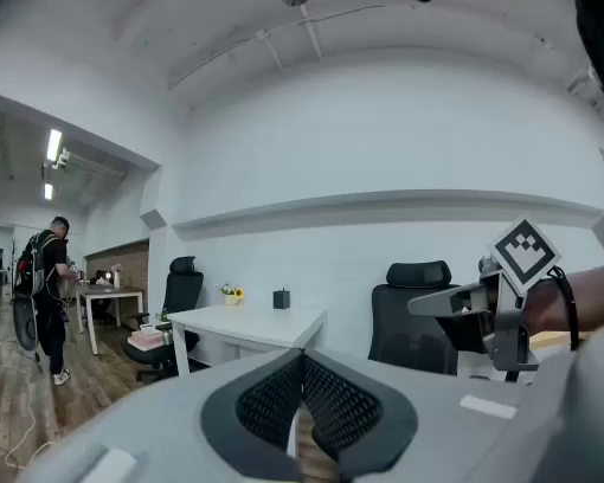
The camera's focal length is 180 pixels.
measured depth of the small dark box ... 45.0 in
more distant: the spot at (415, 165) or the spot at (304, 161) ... the spot at (304, 161)
